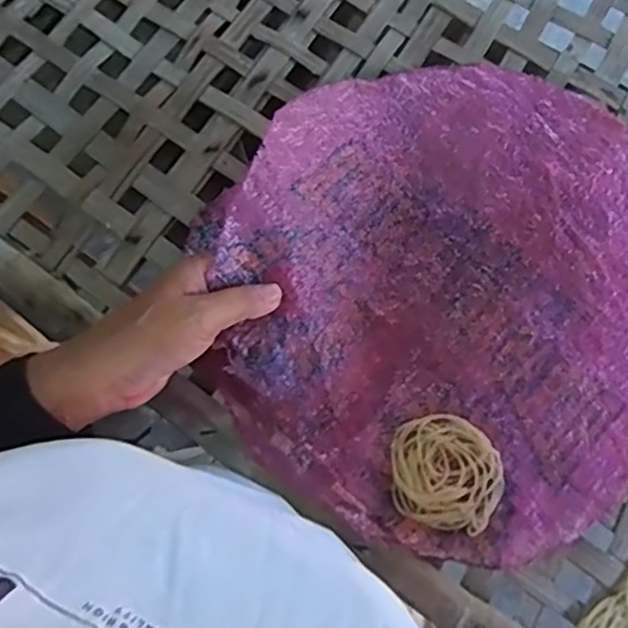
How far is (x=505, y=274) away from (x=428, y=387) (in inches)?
3.79

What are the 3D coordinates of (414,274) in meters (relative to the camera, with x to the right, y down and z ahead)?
(0.074, -0.029, 0.453)

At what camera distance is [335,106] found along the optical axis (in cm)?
45.3

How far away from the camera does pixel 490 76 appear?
473 mm

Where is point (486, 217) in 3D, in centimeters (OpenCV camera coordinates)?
(12.9, -7.1, 45.4)

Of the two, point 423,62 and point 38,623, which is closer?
point 38,623

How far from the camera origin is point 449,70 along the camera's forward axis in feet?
1.563

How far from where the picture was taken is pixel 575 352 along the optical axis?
1.411ft

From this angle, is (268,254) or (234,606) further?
(268,254)

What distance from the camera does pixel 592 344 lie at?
0.429 meters

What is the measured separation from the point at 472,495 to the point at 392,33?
357 millimetres

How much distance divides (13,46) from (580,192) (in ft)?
1.534

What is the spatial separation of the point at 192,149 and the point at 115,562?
303 millimetres

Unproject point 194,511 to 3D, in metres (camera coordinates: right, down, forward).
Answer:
(-0.053, 0.090, 0.332)

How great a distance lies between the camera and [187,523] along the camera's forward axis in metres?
0.327

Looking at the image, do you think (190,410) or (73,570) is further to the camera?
(190,410)

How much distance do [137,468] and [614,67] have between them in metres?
0.441

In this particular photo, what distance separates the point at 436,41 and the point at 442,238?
6.86 inches

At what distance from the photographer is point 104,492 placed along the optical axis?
0.326m

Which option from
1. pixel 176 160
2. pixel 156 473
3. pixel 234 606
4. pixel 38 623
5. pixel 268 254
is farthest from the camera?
pixel 176 160

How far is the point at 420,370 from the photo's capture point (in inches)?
17.43

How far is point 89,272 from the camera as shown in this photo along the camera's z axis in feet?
1.592

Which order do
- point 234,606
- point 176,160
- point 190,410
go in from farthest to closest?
1. point 176,160
2. point 190,410
3. point 234,606
